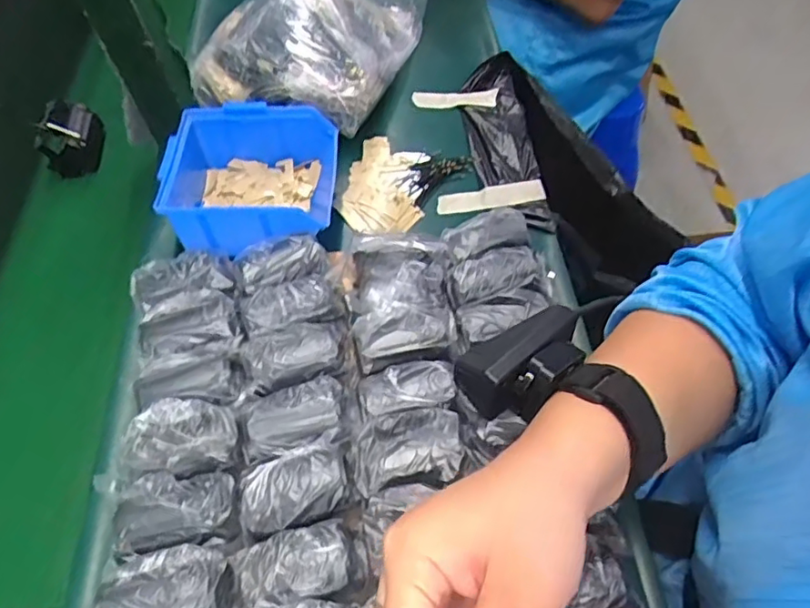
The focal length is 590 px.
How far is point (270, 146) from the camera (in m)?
0.479
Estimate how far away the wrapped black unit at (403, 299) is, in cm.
43.7
